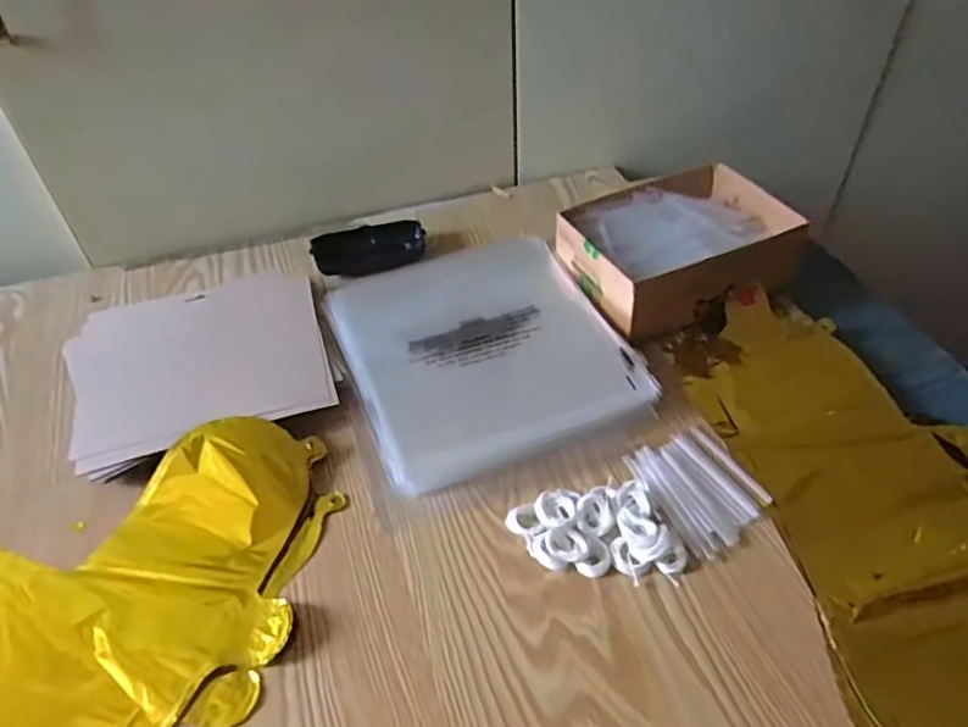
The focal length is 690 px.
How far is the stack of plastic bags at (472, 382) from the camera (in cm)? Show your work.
Opposite edges: (381, 460), (642, 357)
True size ≈ 23.9 cm
Apparent size = √((642 - 381)² + (460 - 357)²) = 281 px
Depth = focal length · true size / apparent size = 690 · 23.9 / 281 = 58.7 cm
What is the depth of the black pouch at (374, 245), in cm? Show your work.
Opposite edges: (314, 261), (425, 237)
True size ≈ 11.6 cm
Apparent size = √((425 - 314)² + (261 - 237)²) = 114 px
Depth = focal length · true size / apparent size = 690 · 11.6 / 114 = 70.2 cm
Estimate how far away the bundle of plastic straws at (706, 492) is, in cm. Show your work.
Opposite edges: (645, 446), (724, 549)
True size ≈ 9.3 cm
Apparent size = √((724 - 645)² + (549 - 446)²) = 130 px
Depth = focal length · true size / apparent size = 690 · 9.3 / 130 = 49.4 cm
